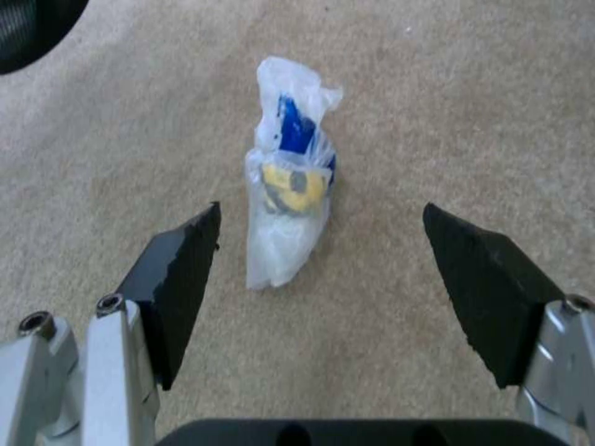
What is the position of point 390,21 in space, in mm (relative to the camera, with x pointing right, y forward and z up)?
(123, 400, 200)

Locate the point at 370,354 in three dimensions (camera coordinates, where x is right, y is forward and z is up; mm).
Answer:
(52, 218, -72)

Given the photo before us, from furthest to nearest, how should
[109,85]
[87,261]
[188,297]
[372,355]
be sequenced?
[109,85] > [87,261] > [372,355] > [188,297]

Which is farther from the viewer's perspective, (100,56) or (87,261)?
(100,56)

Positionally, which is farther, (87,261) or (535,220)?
(87,261)

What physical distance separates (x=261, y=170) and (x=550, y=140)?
0.264 m

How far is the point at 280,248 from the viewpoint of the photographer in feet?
0.722

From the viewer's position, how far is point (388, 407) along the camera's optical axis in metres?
0.200

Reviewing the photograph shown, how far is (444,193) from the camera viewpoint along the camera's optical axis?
267mm

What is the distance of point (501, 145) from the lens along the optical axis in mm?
281

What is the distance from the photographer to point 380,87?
0.345m

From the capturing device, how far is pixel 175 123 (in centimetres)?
37.3

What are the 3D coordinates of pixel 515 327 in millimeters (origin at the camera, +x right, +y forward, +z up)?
(61, 84, -22)

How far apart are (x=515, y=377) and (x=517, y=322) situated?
0.044ft

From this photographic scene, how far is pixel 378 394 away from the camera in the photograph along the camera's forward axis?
0.205m

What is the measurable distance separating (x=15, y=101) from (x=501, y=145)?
0.648 m

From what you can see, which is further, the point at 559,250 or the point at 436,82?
the point at 436,82

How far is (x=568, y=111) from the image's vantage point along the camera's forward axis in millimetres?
284

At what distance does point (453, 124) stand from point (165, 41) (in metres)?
0.426

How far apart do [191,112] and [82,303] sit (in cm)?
20.1

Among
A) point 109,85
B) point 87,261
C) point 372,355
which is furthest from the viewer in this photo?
point 109,85

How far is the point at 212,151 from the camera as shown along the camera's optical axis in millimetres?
339

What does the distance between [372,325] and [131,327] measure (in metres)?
0.184
